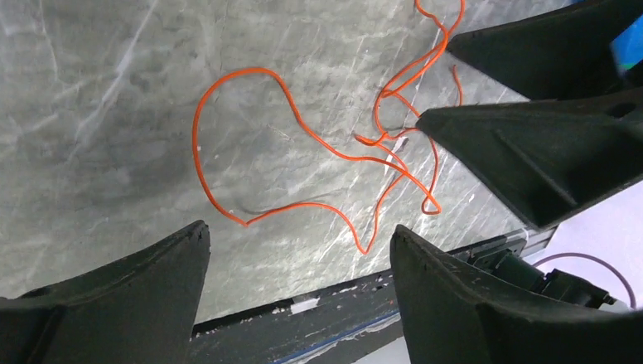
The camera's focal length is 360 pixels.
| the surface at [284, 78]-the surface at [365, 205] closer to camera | The surface at [284, 78] |
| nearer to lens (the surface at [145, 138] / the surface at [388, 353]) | The surface at [145, 138] |
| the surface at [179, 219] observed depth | 17.9 centimeters |
